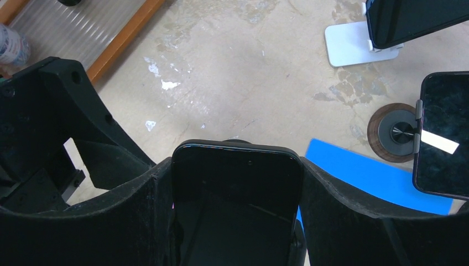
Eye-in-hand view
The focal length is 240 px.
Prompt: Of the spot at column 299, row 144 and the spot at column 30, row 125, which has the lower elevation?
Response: The spot at column 299, row 144

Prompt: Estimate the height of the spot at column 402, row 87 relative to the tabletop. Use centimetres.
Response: Approximately 0.0 cm

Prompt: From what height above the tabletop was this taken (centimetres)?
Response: Approximately 38.1 cm

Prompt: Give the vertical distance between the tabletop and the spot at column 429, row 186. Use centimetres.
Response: Approximately 8.8 cm

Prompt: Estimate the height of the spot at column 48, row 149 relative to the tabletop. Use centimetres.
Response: Approximately 23.8 cm

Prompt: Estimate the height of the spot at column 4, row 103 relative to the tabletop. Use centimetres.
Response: Approximately 26.6 cm

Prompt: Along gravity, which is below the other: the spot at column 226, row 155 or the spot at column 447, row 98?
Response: The spot at column 447, row 98

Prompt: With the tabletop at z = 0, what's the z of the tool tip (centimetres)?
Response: Approximately 23.1 cm

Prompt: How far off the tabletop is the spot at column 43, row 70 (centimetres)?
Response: Approximately 25.2 cm

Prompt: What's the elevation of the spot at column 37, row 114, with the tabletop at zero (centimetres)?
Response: Approximately 24.8 cm

